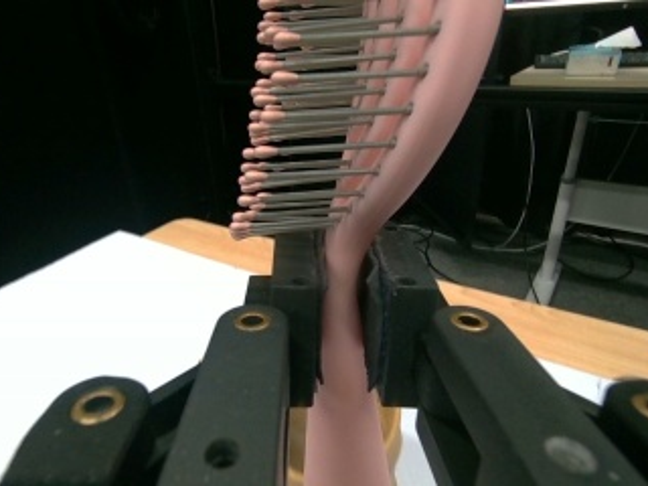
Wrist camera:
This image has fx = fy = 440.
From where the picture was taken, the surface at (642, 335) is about 362 millimeters away.
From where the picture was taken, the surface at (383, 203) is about 85 millimeters away.
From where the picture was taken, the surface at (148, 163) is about 1307 millimeters away.
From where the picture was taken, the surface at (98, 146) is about 1178 millimeters away.
